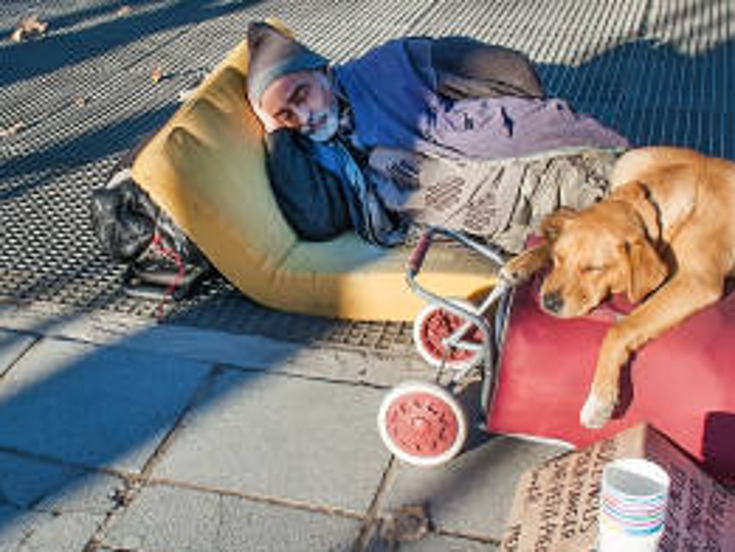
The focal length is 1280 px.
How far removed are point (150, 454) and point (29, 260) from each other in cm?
164

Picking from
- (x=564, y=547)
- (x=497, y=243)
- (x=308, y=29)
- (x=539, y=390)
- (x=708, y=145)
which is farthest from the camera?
(x=308, y=29)

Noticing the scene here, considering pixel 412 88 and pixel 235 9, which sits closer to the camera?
pixel 412 88

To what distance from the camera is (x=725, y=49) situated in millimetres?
8138

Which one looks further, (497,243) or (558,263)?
(497,243)

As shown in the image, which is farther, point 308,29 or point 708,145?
point 308,29

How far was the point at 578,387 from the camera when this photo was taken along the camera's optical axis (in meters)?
3.77

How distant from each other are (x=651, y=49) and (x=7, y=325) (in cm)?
489

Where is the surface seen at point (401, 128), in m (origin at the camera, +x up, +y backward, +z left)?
(0.59, -5.11, -0.13)

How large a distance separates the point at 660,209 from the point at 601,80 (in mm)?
3834

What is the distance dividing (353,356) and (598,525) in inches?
59.8

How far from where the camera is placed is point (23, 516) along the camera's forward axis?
11.7 feet

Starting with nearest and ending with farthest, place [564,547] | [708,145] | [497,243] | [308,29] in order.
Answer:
[564,547] < [497,243] < [708,145] < [308,29]

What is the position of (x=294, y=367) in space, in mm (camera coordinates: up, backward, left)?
(-317, -4436, 256)

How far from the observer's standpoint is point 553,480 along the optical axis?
3.59m

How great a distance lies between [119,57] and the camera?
8109 millimetres

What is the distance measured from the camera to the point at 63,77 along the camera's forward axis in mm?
7746

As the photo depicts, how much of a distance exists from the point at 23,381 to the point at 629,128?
3.60 metres

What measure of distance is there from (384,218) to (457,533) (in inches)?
69.3

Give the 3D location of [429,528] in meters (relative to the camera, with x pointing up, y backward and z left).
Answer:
(-0.70, -3.58, -0.17)

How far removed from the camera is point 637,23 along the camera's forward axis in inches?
343

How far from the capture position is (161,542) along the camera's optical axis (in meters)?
3.50

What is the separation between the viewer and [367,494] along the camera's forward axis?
374 cm
